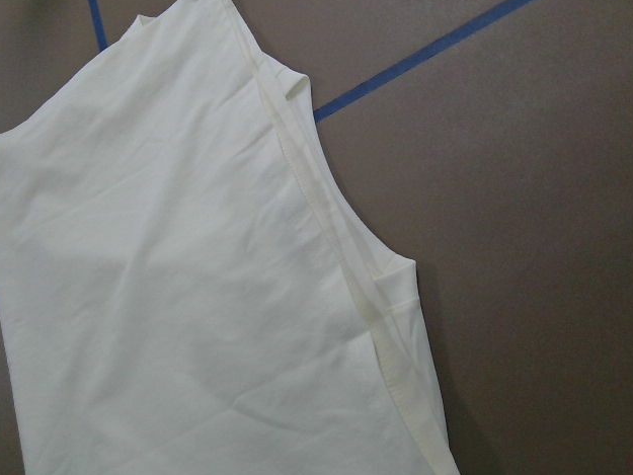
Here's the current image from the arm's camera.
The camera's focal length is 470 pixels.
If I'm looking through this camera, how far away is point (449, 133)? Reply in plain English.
The depth is 30.5 cm.
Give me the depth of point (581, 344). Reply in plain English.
25.1 cm or so.
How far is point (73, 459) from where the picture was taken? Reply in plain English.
The camera is 34.9 cm from point (73, 459).
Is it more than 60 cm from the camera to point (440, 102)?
no
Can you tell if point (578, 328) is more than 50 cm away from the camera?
no
